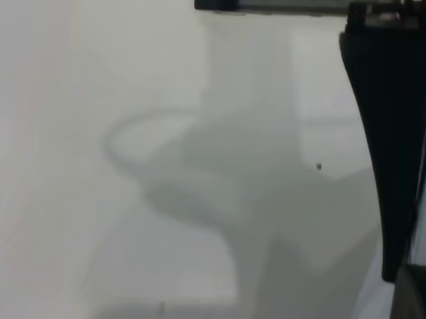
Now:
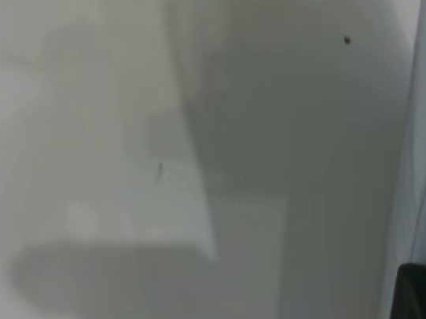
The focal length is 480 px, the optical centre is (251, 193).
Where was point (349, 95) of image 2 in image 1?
[328, 214]
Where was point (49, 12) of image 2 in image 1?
[61, 182]
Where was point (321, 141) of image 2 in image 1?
[306, 260]
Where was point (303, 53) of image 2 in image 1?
[283, 182]
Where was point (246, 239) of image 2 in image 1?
out of view
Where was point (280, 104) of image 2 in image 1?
[266, 231]
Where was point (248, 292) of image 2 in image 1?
out of view
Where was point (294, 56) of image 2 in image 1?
[274, 187]
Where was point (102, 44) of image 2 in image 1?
[107, 202]
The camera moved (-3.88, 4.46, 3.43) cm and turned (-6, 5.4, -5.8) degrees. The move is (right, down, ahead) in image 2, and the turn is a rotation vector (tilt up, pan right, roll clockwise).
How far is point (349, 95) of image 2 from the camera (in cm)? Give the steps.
In image 1: (328, 214)
Lens distortion: small
Corrected for the turn = (328, 214) rotated by (6, -5.4, 5.8) degrees = (282, 169)
Shift in y = 169 - 95 = 74 px
Pixels from centre = 169 - 193 = -24 px
Depth = (focal length * move down - pixels from centre * move ahead) / shift = (480 * 4.46 - (-24) * 3.43) / 74 = (2140.8 - (-82.32)) / 74 = 2223.12 / 74 = 30.0 cm
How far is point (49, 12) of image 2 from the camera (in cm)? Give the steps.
In image 1: (61, 182)
Lens distortion: small
Corrected for the turn = (61, 182) rotated by (6, -5.4, 5.8) degrees = (9, 107)
Shift in y = 107 - 12 = 95 px
Pixels from centre = 107 - 193 = -86 px
Depth = (focal length * move down - pixels from centre * move ahead) / shift = (480 * 4.46 - (-86) * 3.43) / 95 = (2140.8 - (-294.98)) / 95 = 2435.78 / 95 = 25.6 cm
